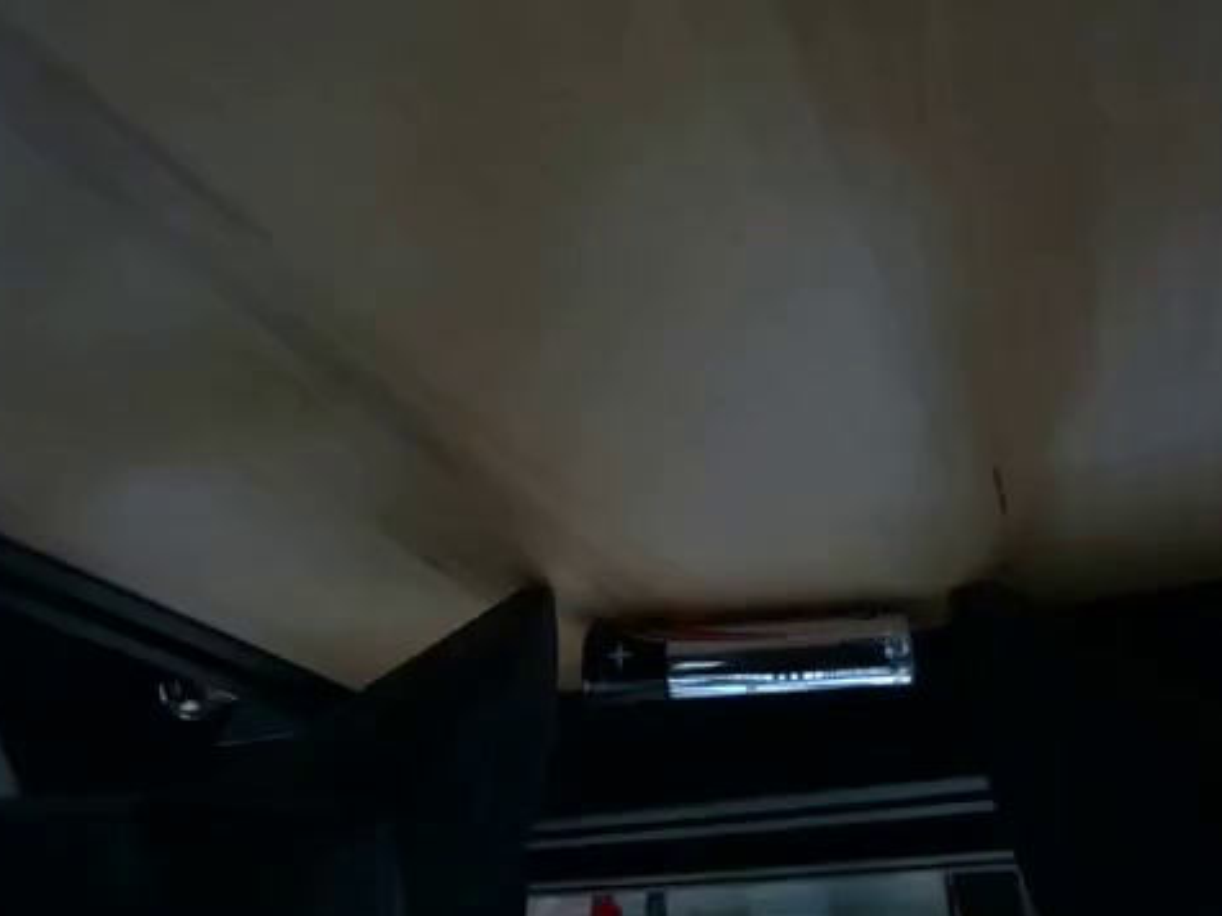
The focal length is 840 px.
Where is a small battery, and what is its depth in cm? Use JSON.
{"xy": [832, 652], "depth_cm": 11.6}
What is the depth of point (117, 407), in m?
0.080
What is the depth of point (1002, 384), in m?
0.075
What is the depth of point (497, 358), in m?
0.073
